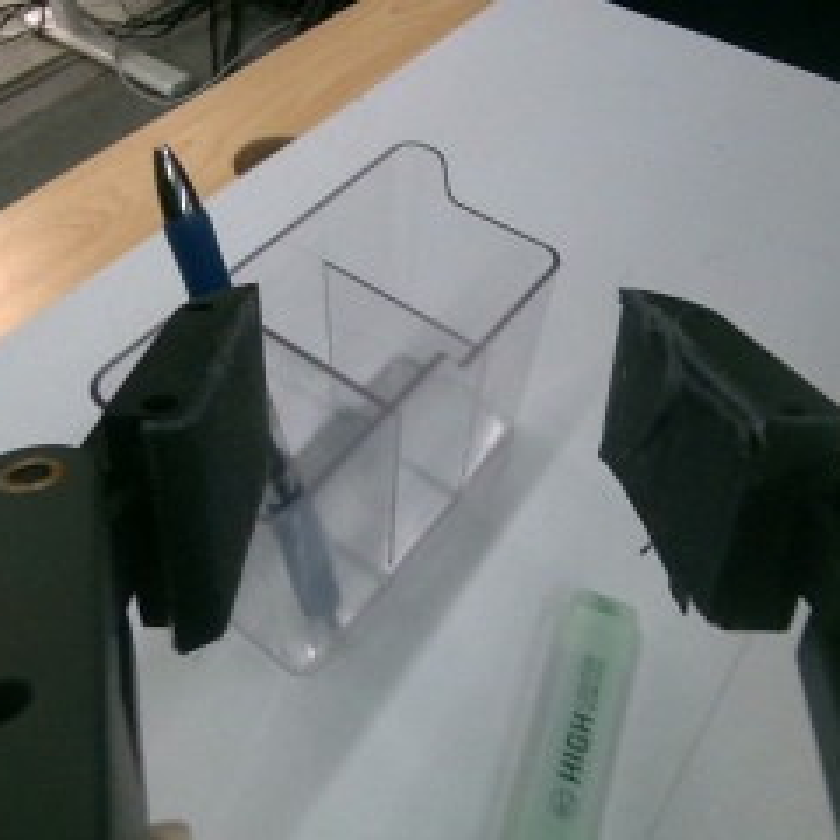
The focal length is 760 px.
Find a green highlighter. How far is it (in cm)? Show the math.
Position in the image: (586, 733)
Edge pixels: (537, 712), (618, 732)
Apparent size = √((618 - 537)² + (732 - 712)²) = 83 px
Real size ≈ 2.4 cm
Distance = focal length × real size / apparent size = 760 × 2.4 / 83 = 22.0 cm
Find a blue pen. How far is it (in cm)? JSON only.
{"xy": [190, 225], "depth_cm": 17.4}
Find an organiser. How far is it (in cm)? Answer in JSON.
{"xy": [418, 383], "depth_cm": 17.9}
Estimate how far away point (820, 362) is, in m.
0.32
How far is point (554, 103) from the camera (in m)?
0.43
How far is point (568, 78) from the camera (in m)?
0.45
